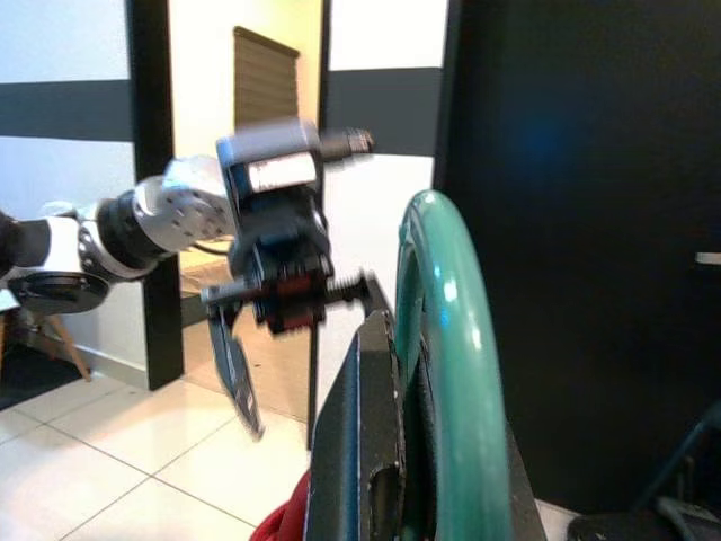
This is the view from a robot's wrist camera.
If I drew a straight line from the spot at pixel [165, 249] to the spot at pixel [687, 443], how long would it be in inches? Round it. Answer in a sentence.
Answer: The estimated distance from the spot at pixel [687, 443] to the spot at pixel [165, 249] is 41 inches.
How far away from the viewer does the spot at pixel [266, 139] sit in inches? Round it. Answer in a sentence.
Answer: In this image, the depth of the spot at pixel [266, 139] is roughly 9 inches.
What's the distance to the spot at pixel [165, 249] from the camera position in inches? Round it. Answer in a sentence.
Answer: The camera is separated from the spot at pixel [165, 249] by 15 inches.
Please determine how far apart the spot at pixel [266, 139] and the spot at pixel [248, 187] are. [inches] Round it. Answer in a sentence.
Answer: Between the spot at pixel [266, 139] and the spot at pixel [248, 187], the distance is 1 inch.
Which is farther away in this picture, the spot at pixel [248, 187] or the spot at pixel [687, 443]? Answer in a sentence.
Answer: Of the spot at pixel [248, 187] and the spot at pixel [687, 443], the camera is farther from the spot at pixel [687, 443].
